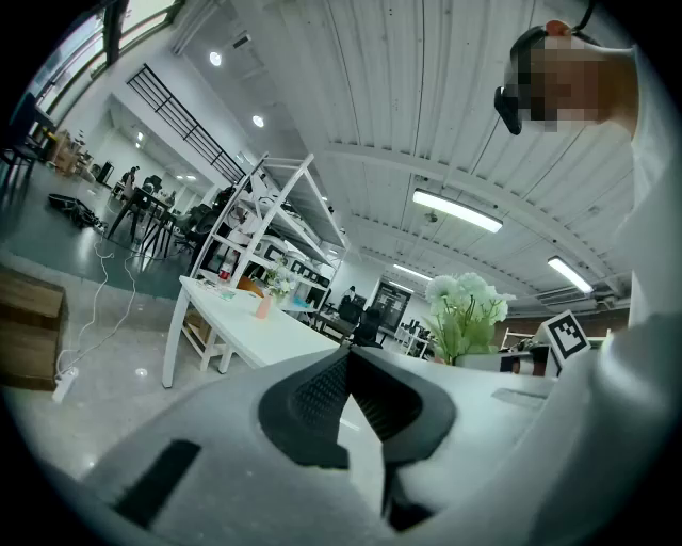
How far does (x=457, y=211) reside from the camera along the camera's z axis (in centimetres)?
162.1

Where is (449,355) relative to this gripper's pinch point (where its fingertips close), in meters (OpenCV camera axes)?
(0.143, 0.068, 0.082)

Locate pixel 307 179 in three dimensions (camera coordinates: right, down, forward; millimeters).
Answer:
(-330, -824, 1317)

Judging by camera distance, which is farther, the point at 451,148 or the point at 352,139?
the point at 352,139

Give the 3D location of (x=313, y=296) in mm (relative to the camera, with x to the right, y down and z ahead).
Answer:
(-609, 517, 3174)

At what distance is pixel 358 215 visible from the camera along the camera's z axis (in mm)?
3690

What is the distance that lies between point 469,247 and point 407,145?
2294 millimetres

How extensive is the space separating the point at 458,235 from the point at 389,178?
163.8cm

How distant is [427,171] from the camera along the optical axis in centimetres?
152.2

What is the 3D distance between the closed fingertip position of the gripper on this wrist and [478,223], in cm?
226.0

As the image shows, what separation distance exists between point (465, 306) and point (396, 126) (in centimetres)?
203.9

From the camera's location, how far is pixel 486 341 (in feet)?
0.567

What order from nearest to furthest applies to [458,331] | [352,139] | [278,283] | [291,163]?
[458,331] < [278,283] < [291,163] < [352,139]

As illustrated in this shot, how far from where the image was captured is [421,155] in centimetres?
157.3

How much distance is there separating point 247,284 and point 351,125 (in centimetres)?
214.1

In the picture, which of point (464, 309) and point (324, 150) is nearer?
point (464, 309)

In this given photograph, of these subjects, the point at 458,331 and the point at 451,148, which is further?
the point at 451,148

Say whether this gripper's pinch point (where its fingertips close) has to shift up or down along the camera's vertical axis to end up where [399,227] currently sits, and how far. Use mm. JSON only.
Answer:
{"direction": "up", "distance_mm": 1006}

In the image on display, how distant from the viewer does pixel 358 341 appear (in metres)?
2.882

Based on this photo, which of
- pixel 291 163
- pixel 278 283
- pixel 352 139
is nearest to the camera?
pixel 278 283

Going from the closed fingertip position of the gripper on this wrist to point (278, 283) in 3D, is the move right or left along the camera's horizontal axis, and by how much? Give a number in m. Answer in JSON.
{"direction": "left", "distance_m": 0.295}

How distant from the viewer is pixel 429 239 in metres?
3.158

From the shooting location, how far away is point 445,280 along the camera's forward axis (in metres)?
0.238

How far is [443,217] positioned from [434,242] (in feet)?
2.960

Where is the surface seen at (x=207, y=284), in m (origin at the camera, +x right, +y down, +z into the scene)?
(-0.739, 0.070, 0.716)

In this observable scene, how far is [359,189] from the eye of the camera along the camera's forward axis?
2.721m

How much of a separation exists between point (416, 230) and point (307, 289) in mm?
2531
